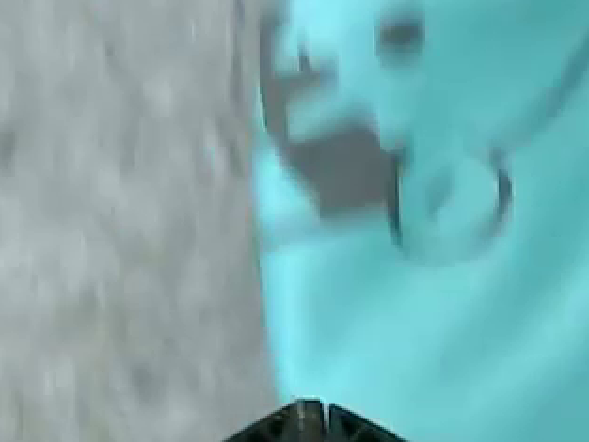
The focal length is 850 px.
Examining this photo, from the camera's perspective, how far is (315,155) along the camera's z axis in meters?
0.195

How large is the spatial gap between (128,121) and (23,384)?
0.061 metres

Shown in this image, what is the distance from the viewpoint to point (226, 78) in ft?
0.641

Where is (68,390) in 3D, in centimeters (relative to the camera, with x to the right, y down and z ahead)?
(-4.8, 3.6, 18.6)

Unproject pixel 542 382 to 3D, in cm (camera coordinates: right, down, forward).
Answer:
(5.8, 3.8, 19.4)

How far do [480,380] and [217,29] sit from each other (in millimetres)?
99

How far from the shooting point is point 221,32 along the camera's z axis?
19.6 cm

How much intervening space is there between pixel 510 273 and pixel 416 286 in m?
0.023

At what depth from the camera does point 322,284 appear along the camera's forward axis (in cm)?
19.2

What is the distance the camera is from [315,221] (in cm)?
19.4

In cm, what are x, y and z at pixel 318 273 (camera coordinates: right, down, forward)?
(0.5, 1.2, 19.2)

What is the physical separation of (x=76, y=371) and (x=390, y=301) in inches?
2.77

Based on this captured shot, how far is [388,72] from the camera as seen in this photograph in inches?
7.77

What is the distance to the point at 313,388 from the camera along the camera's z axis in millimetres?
190

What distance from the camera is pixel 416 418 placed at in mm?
191

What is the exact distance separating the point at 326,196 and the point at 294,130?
0.65 inches

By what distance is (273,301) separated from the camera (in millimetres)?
192

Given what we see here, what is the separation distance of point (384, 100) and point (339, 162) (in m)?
0.018
